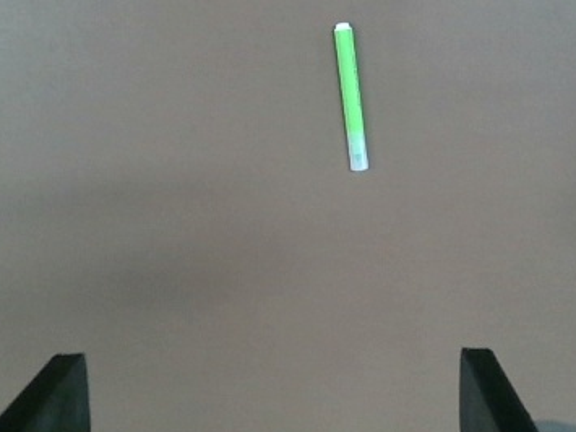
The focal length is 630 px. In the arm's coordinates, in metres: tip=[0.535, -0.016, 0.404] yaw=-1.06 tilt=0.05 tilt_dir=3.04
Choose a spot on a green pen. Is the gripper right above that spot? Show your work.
Green pen: at (349, 96)
Spot straight below the gripper: (319, 132)
Offset right in the picture ≈ 0.028 m
Offset up in the picture ≈ 0.033 m
Picture right, in the arm's axes = (cos(yaw), sin(yaw)) = (cos(-1.06), sin(-1.06)) = (0.489, -0.872)
Picture up, in the arm's axes = (-sin(yaw), cos(yaw)) = (0.872, 0.489)
Move = offset right * picture right + offset up * picture up = 0.028 * (0.489, -0.872) + 0.033 * (0.872, 0.489) = (0.042, -0.008) m
Goal = tip + move = (0.535, -0.016) + (0.042, -0.008) = (0.577, -0.024) m
Length of the move = sqrt(0.042^2 + (-0.008)^2) = 0.043 m
Lined up (within 0.02 m)? 0.043 >= 0.02, so no
